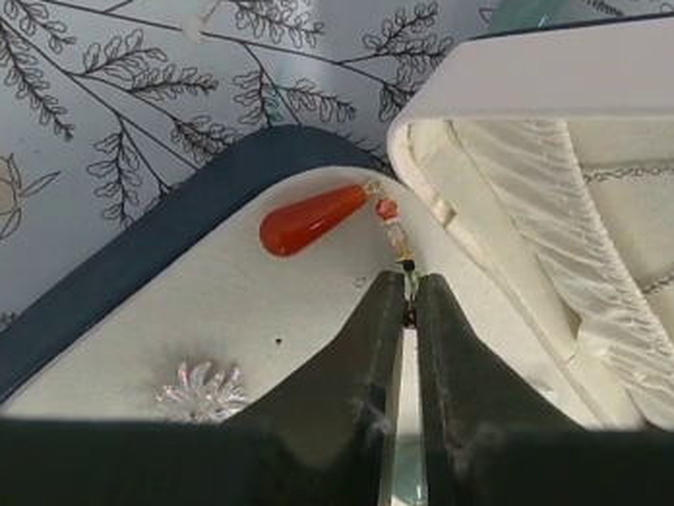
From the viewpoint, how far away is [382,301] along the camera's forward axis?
0.125m

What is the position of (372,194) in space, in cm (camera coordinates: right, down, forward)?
(0.7, -1.1, 14.5)

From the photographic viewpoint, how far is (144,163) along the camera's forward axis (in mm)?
166

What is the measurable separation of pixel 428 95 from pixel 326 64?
0.147 ft

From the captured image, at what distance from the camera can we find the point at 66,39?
0.493ft

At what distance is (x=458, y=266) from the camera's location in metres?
0.156

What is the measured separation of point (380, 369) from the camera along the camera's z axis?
9.7 centimetres

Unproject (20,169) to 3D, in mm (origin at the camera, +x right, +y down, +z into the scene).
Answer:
(-65, -17, 161)

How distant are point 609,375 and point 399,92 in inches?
3.47

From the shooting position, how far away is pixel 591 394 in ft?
0.609

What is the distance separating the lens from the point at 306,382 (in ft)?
0.303

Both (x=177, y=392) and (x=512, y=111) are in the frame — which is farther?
(x=177, y=392)

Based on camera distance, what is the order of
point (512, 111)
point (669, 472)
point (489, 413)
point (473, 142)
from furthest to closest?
point (473, 142) > point (512, 111) > point (489, 413) > point (669, 472)

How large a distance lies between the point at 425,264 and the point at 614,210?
40 millimetres

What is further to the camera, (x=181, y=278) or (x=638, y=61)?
(x=181, y=278)

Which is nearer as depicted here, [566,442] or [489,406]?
[566,442]

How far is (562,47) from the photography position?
10.7 cm

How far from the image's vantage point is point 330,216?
0.472ft

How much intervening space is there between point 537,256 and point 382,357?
0.074m

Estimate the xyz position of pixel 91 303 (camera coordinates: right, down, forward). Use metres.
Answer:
(-0.047, 0.009, 0.152)

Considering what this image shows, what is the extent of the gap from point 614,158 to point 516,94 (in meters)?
0.025

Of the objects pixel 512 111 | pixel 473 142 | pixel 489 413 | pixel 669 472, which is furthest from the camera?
pixel 473 142

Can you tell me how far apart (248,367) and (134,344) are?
23mm
